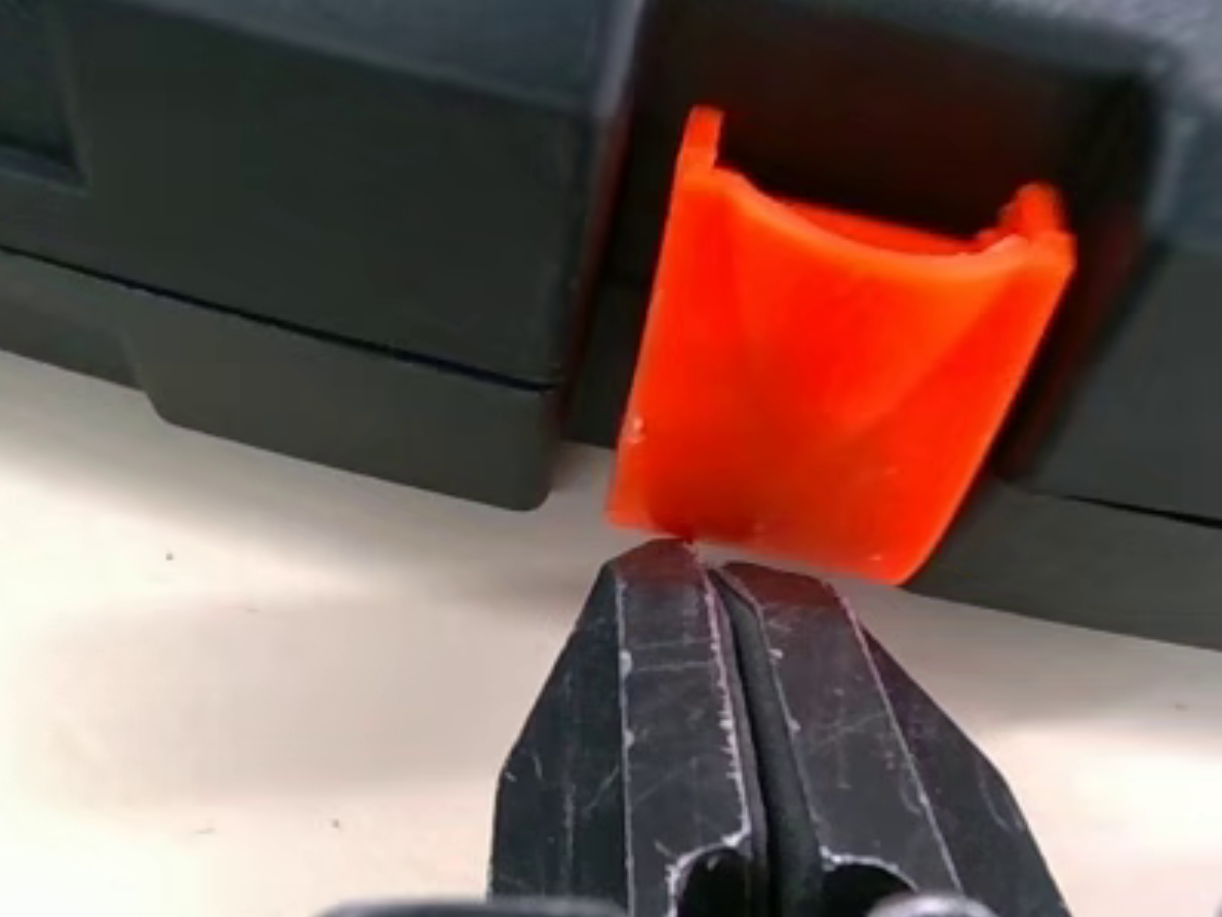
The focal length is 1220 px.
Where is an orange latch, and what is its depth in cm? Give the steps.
Position in the image: (835, 358)
Edge pixels: (652, 313), (1012, 396)
Span in pixels = sqrt((1012 - 652)^2 + (396 - 313)^2) = 369 px
Physical span: about 2.5 cm
Depth = focal length * physical span / span in pixels = 1220 * 2.5 / 369 = 8.3 cm
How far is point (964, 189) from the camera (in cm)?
8.0
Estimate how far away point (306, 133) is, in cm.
7.8
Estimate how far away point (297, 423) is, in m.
0.113
